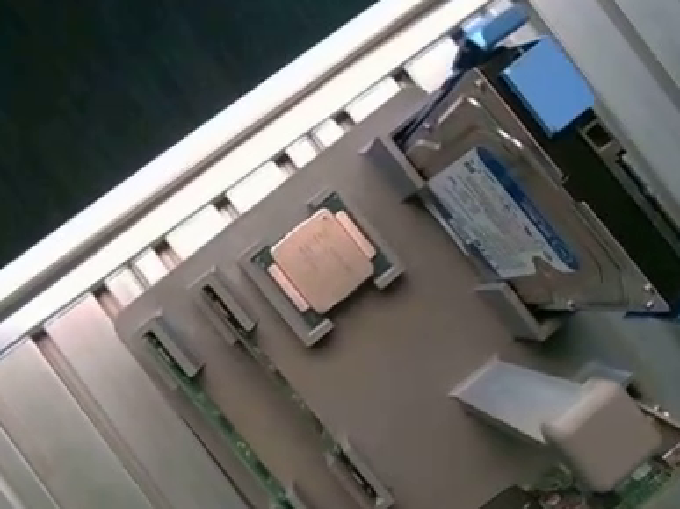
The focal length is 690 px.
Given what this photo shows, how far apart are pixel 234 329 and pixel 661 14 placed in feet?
0.974

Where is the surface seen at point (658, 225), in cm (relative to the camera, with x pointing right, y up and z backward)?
(10.1, 0.9, -22.8)

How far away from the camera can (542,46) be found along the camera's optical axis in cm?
22.3

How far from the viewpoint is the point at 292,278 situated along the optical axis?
1.143 feet

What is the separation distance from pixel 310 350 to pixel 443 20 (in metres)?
0.196

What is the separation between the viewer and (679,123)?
0.401 meters

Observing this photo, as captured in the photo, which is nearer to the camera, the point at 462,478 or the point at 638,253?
the point at 638,253

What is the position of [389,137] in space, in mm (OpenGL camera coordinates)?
(23, 55, -333)

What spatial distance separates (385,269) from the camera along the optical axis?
14.02 inches

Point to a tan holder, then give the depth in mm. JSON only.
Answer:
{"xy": [413, 365], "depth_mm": 365}

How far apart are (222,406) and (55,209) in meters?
0.936

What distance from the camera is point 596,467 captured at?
231 millimetres

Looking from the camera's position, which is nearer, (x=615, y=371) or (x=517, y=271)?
(x=517, y=271)

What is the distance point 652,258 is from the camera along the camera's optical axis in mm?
227

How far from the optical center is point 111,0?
1.214m

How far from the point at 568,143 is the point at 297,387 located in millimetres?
192

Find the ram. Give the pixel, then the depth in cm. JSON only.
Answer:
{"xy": [231, 432], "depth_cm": 33.7}

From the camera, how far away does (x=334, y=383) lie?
1.178 feet

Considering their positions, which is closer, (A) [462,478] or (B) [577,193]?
(B) [577,193]
